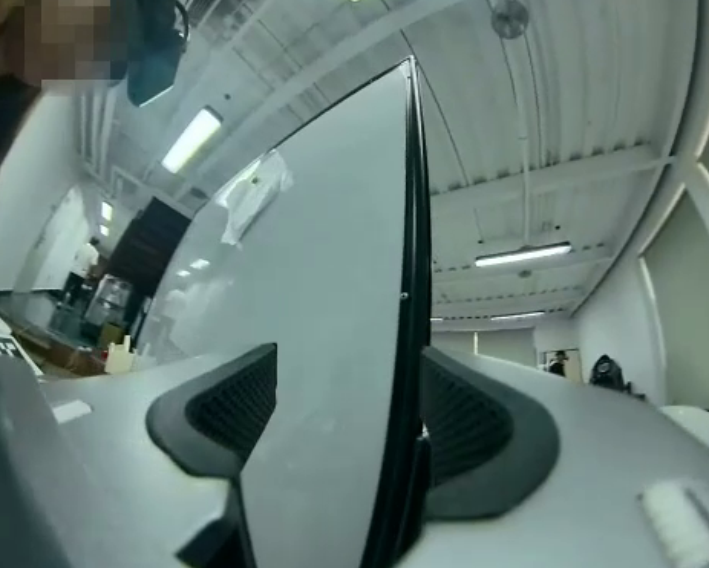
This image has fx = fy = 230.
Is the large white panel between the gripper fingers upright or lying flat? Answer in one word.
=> Upright
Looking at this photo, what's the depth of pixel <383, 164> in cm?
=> 22.5
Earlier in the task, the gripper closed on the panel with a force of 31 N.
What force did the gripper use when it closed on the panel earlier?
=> 31 N
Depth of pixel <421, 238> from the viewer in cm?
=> 18.0
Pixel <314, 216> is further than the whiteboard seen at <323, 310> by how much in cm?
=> 6.4
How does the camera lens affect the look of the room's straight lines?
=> The wide-angle lens makes straight lines look bent, especially towards the edges of the picture.
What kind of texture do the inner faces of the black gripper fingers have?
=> A ridged, grid-like texture
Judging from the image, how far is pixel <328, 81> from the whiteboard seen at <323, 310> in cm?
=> 166.5
